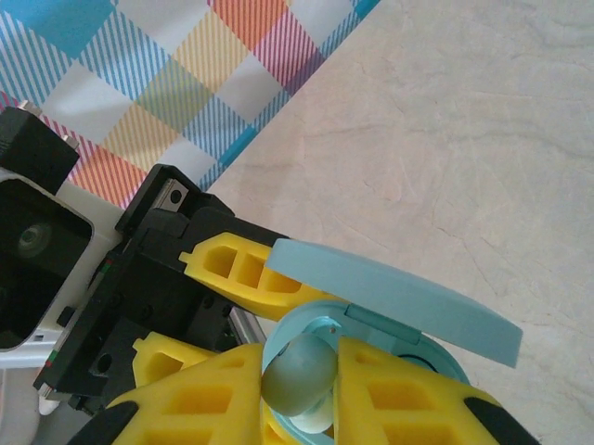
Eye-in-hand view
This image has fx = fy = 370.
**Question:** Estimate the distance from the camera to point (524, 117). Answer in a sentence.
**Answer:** The depth at point (524, 117) is 35.8 centimeters.

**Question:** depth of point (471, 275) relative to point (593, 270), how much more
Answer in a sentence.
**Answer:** The depth gap between point (593, 270) and the farther point (471, 275) is 4.9 centimeters.

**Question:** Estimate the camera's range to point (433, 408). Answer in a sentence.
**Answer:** The depth of point (433, 408) is 6.2 centimeters.

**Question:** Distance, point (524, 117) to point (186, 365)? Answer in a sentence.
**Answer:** The Euclidean distance from point (524, 117) to point (186, 365) measures 38.9 centimeters.

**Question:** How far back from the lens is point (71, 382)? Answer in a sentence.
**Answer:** Seen from the camera, point (71, 382) lies at a depth of 12.1 centimeters.

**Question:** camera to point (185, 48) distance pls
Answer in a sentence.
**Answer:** Point (185, 48) sits 52.6 centimeters from the camera.

